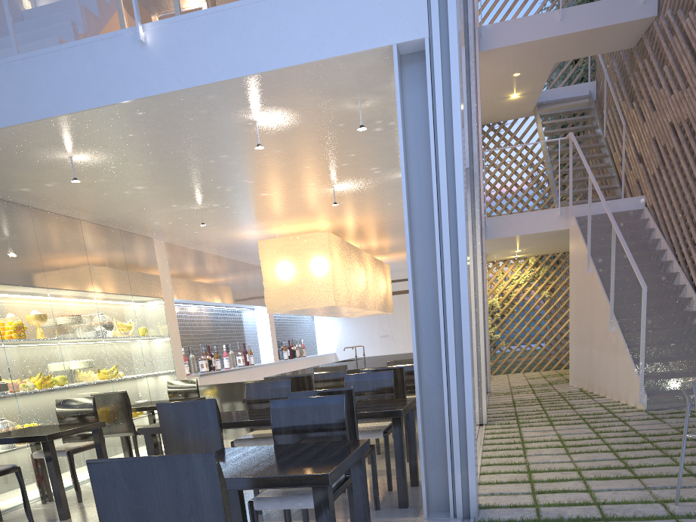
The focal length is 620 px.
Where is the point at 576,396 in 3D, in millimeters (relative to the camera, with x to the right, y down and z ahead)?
(1632, 903, 4428)

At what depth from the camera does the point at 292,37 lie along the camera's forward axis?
76.1 inches

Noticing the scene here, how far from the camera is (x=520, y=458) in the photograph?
8.12 ft

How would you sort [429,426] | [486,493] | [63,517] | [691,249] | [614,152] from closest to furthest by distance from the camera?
[429,426], [486,493], [63,517], [691,249], [614,152]

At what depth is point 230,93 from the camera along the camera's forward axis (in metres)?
2.06

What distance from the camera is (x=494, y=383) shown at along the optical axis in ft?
20.3

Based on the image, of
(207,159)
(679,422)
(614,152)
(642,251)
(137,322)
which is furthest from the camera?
(614,152)

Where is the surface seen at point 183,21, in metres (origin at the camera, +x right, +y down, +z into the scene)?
(-0.43, -0.57, 2.00)

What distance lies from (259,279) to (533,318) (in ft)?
10.7

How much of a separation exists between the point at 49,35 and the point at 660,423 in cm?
316

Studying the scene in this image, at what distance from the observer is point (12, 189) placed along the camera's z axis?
9.01ft

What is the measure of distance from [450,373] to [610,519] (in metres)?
0.60

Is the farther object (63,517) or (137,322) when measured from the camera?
(137,322)

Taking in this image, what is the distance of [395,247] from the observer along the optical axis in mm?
5498

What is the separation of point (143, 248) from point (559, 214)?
10.7 feet

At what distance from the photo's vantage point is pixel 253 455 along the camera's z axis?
128cm

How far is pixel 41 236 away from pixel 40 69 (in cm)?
114

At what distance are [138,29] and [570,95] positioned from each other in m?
5.97

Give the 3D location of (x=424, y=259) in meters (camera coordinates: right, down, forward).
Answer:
(0.21, 0.00, 1.87)

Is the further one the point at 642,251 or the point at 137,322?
the point at 642,251

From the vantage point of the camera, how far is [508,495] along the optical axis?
1.94 m

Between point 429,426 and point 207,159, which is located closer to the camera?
point 429,426

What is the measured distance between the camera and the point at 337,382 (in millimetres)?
3421
